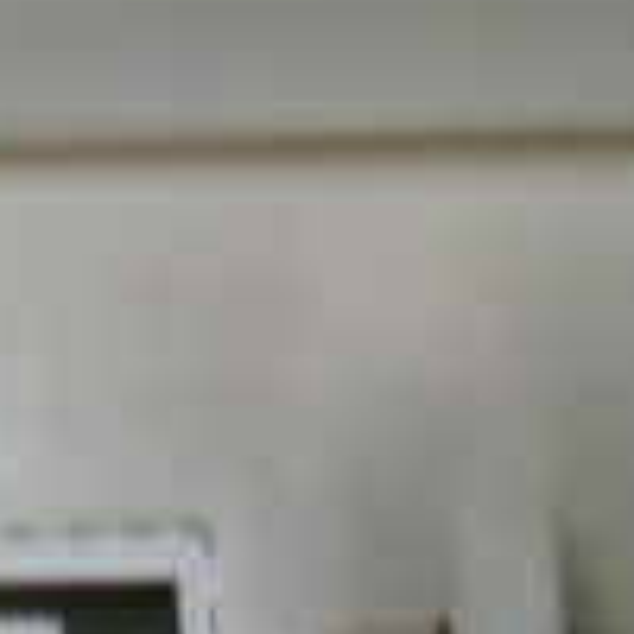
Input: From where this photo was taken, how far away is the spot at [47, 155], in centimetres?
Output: 6.5 centimetres
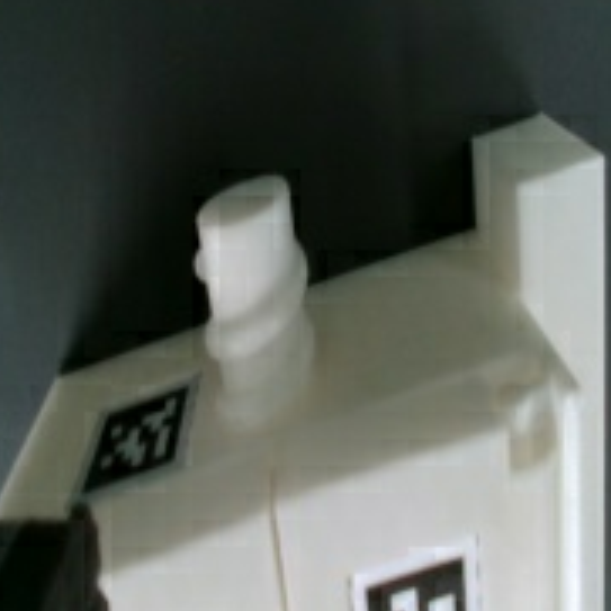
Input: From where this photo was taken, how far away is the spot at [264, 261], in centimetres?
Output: 10.7 centimetres
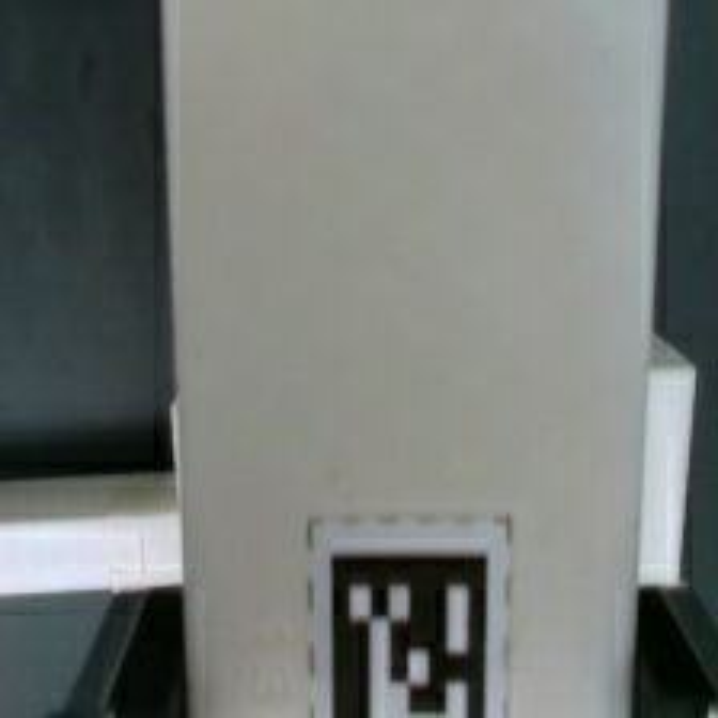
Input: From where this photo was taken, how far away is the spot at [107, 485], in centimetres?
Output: 25.3 centimetres
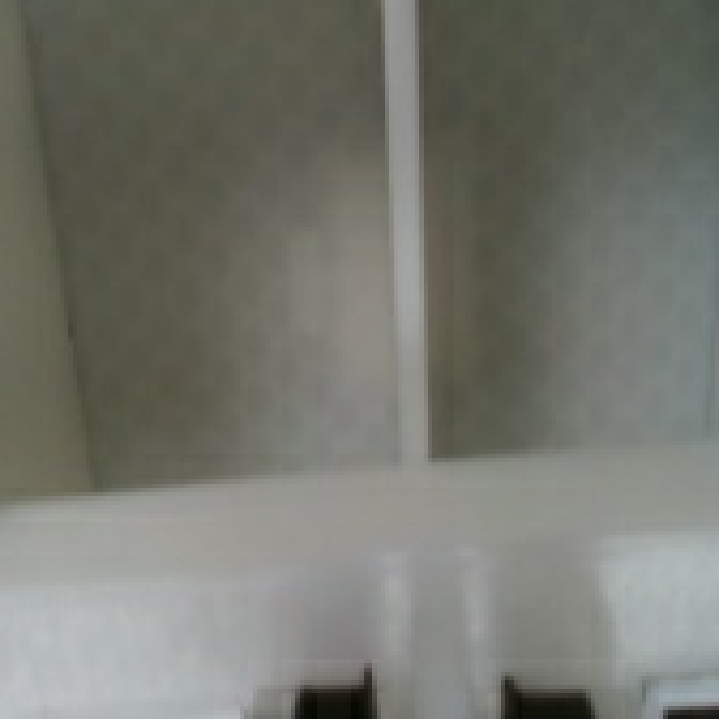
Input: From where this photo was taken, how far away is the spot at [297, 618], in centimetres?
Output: 6.9 centimetres
